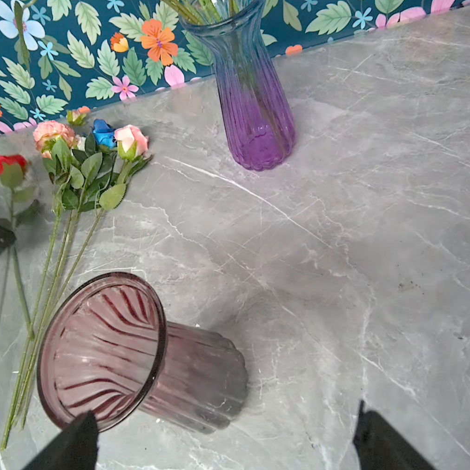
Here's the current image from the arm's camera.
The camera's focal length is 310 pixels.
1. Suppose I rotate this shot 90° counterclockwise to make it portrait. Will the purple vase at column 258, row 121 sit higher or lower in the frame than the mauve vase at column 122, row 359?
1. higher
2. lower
1. higher
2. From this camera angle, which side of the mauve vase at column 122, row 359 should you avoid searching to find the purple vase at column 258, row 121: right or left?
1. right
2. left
2. left
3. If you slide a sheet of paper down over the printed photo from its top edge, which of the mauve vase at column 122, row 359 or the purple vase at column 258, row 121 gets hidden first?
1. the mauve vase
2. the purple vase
2. the purple vase
